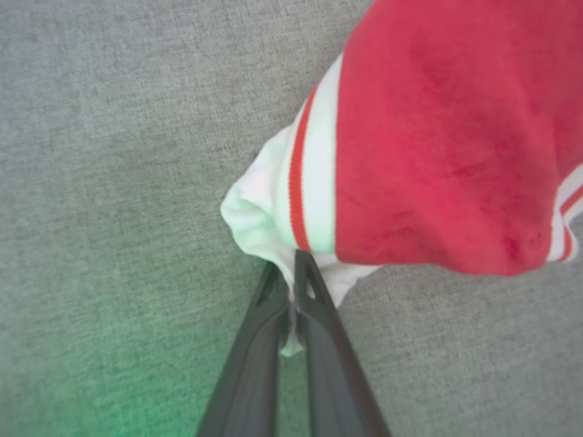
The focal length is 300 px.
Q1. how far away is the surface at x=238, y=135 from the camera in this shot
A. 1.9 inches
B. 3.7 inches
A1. B.

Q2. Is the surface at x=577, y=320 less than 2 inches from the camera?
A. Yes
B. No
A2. B.

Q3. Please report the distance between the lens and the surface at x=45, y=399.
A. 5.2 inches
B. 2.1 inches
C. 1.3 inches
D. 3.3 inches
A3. D.

